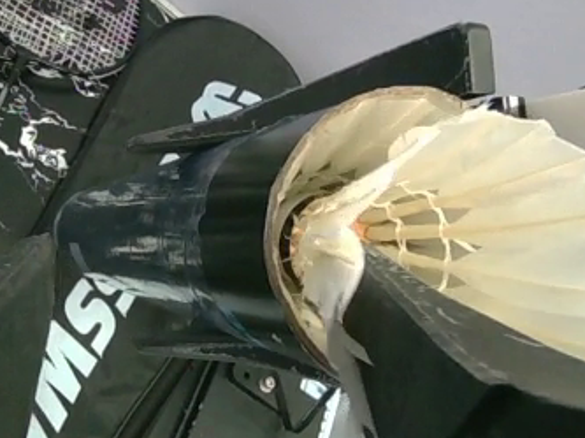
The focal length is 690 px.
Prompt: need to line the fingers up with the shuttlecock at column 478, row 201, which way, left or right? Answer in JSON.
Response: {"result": "right"}

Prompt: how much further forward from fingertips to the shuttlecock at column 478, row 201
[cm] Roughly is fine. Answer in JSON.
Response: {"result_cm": 1}

